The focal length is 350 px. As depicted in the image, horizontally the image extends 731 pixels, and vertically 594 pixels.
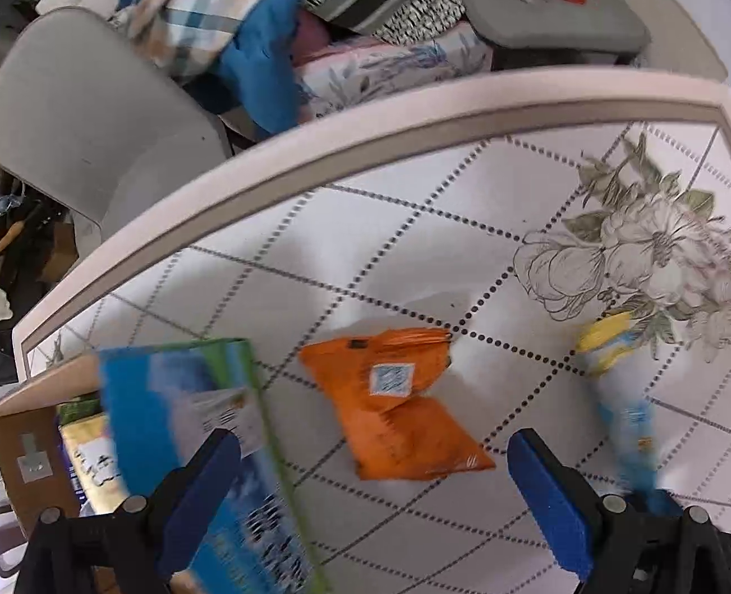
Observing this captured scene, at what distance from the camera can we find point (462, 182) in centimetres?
17.7

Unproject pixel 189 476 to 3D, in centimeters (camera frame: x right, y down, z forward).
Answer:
(-5.0, 4.9, 7.8)

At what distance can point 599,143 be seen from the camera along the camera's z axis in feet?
0.52

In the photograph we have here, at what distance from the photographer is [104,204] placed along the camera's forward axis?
612 mm

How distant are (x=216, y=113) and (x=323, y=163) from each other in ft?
2.12

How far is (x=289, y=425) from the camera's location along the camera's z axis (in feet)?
0.64

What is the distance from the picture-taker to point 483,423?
0.559 ft

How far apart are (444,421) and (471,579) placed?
13.7 cm

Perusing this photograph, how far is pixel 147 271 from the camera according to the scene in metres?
0.23

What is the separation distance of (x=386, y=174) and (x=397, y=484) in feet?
0.59

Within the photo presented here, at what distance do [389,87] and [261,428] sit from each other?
2.316 ft

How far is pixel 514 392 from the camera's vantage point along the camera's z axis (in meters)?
0.17

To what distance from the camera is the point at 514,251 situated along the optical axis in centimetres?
17.0

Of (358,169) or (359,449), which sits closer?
(359,449)

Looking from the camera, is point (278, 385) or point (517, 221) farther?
point (278, 385)

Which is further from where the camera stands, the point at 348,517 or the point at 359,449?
the point at 348,517

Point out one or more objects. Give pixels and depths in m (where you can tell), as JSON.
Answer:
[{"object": "cardboard box", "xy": [27, 456]}, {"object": "yellow pack", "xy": [89, 450], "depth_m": 0.164}, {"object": "orange snack pouch", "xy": [398, 405], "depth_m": 0.143}, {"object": "grey chair", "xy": [89, 108]}]

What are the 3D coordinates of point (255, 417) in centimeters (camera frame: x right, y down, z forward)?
(-6.2, 6.6, 17.8)
